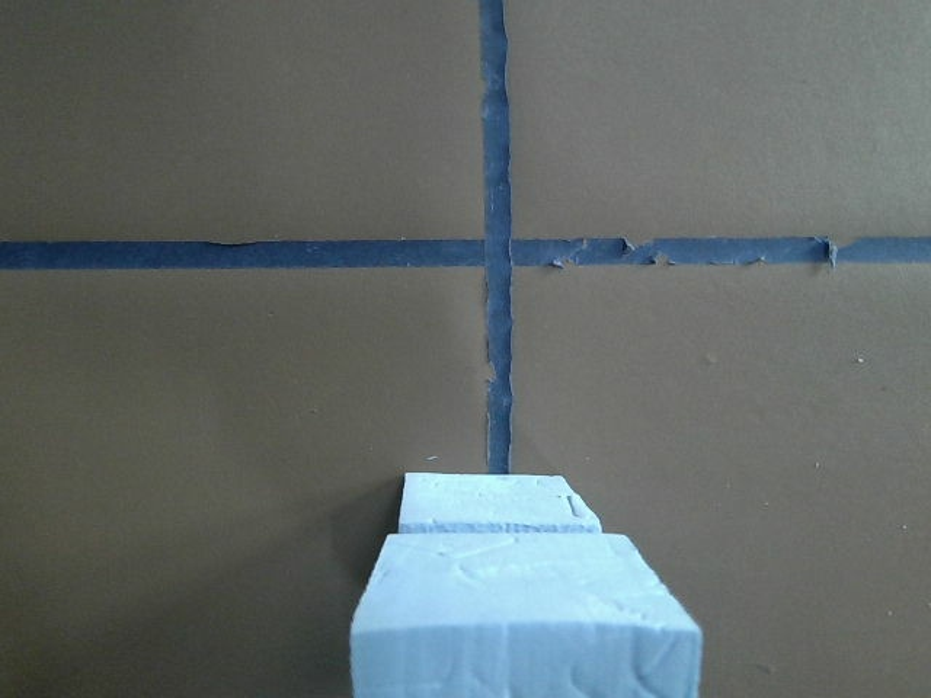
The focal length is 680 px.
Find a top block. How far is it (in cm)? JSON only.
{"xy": [441, 502], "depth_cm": 21.6}
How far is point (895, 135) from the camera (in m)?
0.254
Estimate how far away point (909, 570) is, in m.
0.269
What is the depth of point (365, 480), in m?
0.253
